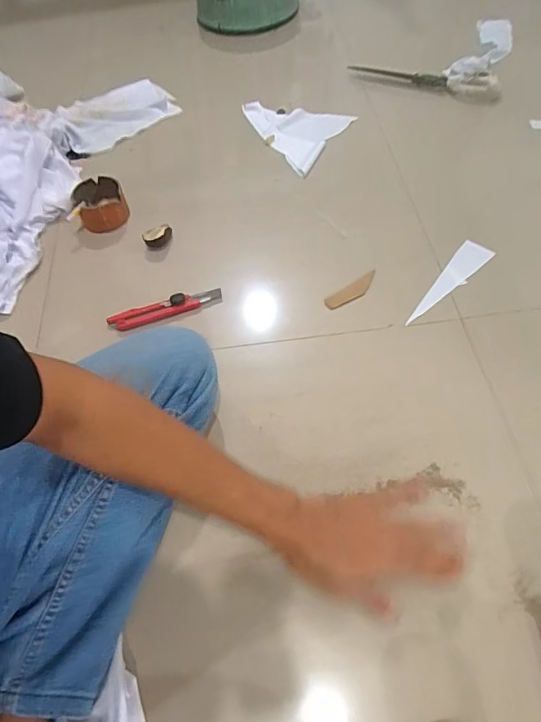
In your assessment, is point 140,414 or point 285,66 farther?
point 285,66

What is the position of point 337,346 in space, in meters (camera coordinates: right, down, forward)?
(0.090, -0.016, 0.646)

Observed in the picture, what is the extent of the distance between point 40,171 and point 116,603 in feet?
2.470

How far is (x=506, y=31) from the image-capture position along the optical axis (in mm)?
1112

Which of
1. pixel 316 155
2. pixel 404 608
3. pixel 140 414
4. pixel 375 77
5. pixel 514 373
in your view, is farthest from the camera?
pixel 375 77

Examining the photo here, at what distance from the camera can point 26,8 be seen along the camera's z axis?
53.59 inches

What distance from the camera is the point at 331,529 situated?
44.0cm

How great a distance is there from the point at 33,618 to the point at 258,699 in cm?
22.4

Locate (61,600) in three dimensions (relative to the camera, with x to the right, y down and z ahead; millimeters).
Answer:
(-196, 226, 411)

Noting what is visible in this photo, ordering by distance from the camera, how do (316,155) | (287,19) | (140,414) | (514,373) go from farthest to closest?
(287,19)
(316,155)
(514,373)
(140,414)

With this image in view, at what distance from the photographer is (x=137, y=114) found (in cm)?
98.8

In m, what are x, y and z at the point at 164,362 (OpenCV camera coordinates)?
(-0.113, 0.004, 0.485)

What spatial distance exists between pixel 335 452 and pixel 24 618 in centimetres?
36.5

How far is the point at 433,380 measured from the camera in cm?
61.7

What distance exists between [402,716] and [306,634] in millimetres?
107

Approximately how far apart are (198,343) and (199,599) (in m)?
0.268

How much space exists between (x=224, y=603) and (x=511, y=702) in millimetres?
275

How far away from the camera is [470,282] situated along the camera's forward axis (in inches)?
27.67

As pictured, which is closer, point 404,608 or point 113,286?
point 404,608

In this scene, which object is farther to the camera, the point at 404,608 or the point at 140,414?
the point at 404,608

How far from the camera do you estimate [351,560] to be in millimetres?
431

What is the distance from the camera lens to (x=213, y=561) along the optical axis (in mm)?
483

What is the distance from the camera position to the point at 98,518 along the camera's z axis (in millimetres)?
431
